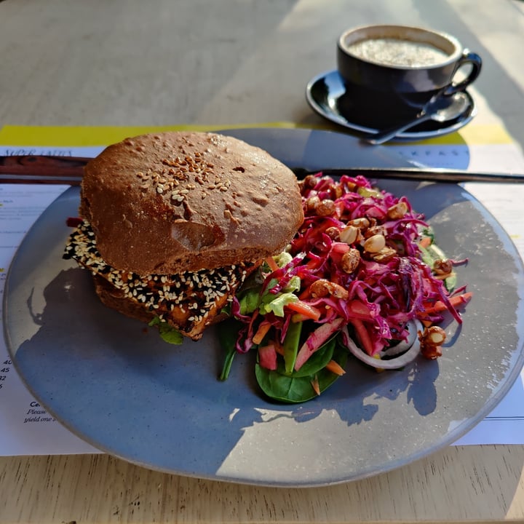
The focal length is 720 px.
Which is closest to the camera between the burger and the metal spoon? The burger.
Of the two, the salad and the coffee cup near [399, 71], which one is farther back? The coffee cup.
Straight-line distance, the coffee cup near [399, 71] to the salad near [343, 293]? ~20.0 cm.
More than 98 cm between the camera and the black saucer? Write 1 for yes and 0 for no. 0
